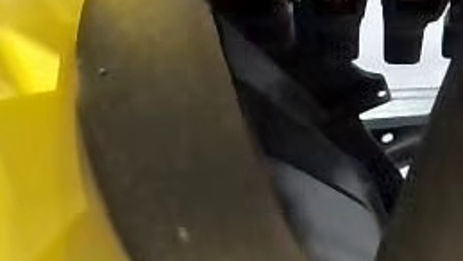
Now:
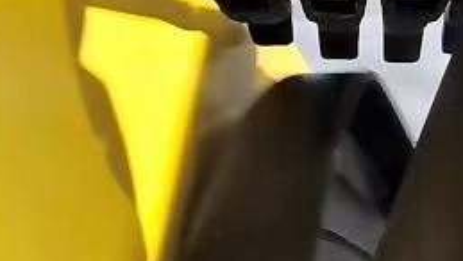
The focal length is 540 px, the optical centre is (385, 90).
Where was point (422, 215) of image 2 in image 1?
on the gripper
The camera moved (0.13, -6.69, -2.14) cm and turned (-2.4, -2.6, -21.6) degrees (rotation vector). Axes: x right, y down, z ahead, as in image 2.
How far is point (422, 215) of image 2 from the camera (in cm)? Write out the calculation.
Match in image 1: it moves with the camera, so can't triangulate
Depth by eye ≈ 6.6 cm
